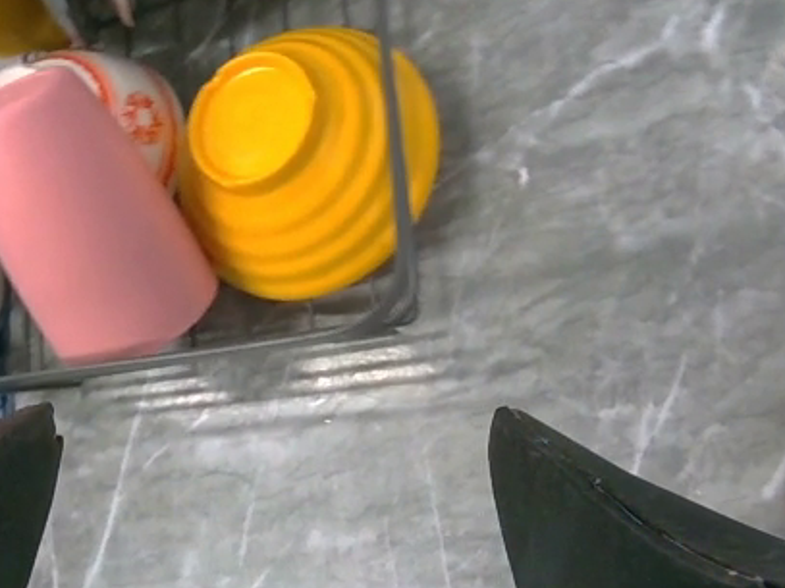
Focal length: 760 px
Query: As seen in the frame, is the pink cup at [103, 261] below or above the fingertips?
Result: above
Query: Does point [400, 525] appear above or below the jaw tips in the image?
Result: below
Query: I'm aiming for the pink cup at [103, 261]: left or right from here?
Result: left
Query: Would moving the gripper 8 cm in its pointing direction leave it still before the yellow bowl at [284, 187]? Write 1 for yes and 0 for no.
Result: 1
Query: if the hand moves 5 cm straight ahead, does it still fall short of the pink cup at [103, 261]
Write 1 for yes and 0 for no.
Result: 1
